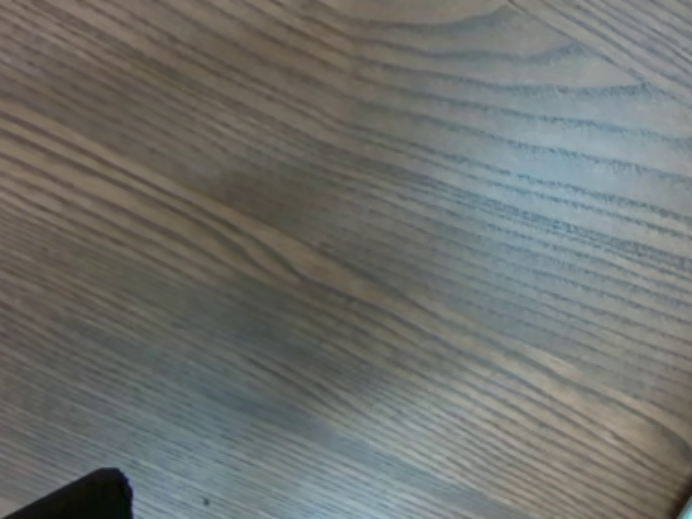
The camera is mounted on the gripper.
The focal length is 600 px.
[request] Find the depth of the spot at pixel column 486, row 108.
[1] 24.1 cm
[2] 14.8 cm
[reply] 1
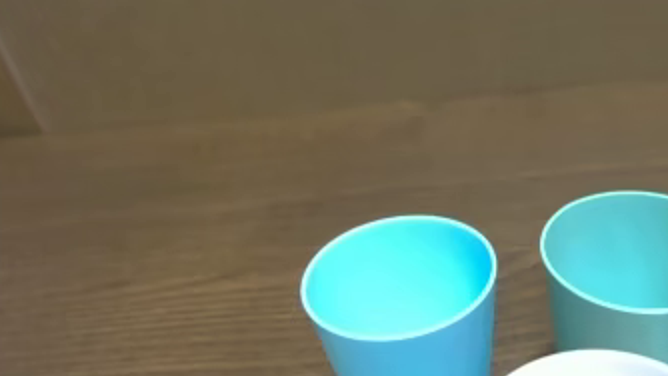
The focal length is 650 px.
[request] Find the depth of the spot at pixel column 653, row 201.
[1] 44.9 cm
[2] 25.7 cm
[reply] 2
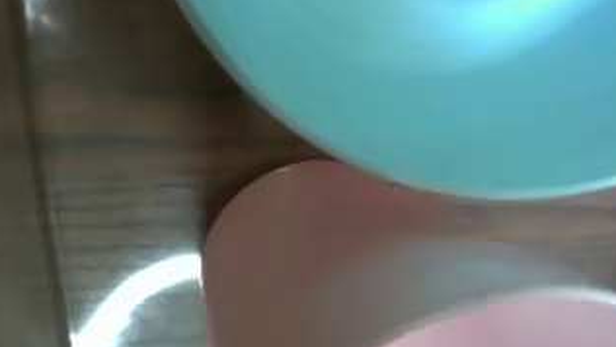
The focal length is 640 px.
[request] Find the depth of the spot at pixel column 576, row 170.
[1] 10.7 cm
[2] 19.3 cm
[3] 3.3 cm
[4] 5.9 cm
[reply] 1
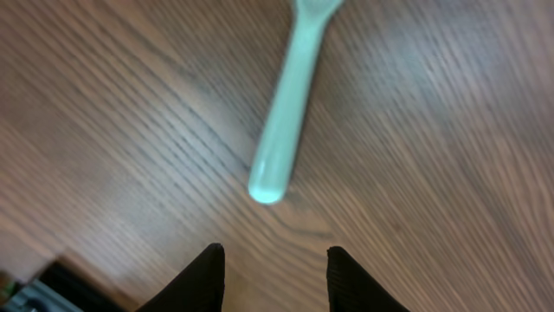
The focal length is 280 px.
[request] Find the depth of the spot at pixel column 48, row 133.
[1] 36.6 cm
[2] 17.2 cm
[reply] 2
